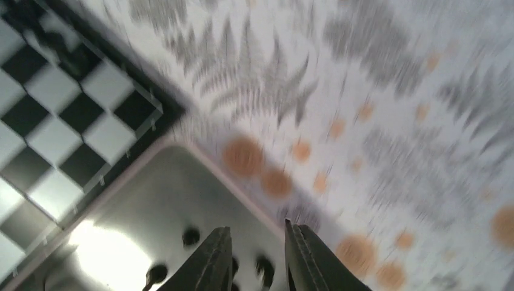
Forward gap along the tool axis between gripper tips and the tray located at x=139, y=194 in cm? Leave out the unit. Answer: 11.7
Determine the left-right offset of the tray located at x=139, y=194 from the fingertips. In cm, please. Leave out the unit. Positive means right. Answer: -11.1
